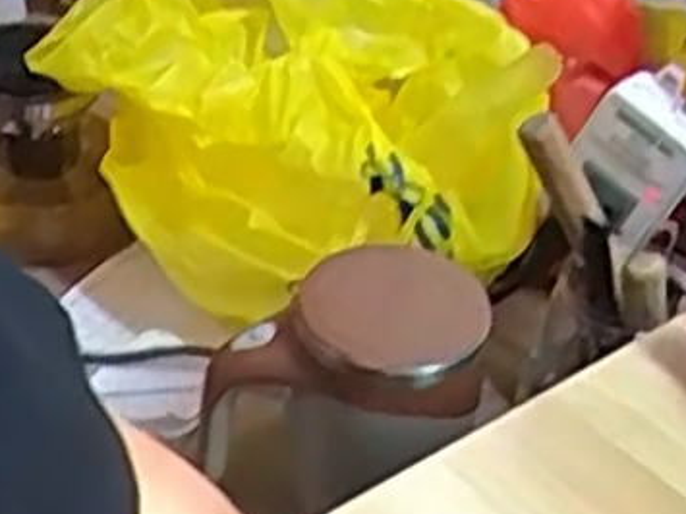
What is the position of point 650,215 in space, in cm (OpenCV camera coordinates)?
(15.2, -2.0, 69.7)

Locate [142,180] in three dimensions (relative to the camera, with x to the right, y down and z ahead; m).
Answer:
(-0.112, -0.043, 0.757)

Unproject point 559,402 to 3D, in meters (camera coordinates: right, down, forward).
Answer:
(0.082, 0.056, 0.527)

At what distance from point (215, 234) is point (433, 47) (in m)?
0.16

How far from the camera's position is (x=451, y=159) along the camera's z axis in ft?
2.47

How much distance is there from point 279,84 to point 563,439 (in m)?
0.29

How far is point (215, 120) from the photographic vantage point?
28.54 inches

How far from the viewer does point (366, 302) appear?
0.67 meters

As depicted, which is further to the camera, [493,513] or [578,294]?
[578,294]

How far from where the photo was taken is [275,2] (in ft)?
2.53

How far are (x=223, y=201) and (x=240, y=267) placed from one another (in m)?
0.04

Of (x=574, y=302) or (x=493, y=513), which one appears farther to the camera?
(x=574, y=302)

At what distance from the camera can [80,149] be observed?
0.84m

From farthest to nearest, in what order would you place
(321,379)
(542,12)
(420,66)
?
(542,12), (420,66), (321,379)

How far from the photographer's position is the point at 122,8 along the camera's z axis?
736 mm

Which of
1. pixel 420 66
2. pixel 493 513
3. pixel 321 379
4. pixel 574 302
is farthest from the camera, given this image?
pixel 420 66

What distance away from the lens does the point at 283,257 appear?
2.335 ft

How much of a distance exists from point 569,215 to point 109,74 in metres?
0.26

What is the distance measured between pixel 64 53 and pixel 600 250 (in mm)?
295

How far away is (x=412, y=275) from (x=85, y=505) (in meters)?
0.41

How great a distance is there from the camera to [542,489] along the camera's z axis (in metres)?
0.49

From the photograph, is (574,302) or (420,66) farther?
(420,66)

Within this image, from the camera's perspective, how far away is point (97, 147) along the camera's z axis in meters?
0.83
